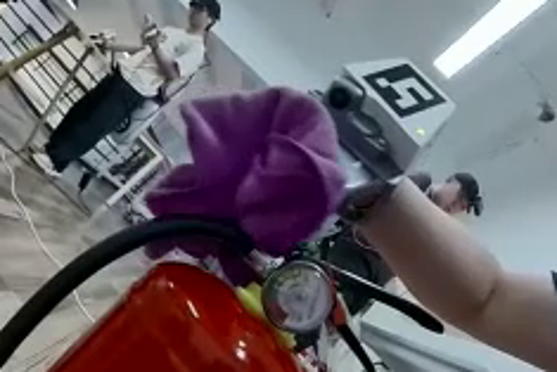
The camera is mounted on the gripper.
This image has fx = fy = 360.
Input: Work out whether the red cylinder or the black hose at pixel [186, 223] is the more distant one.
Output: The black hose.
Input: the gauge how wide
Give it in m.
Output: Around 0.036 m.
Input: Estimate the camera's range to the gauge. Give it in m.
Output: Around 0.179 m.
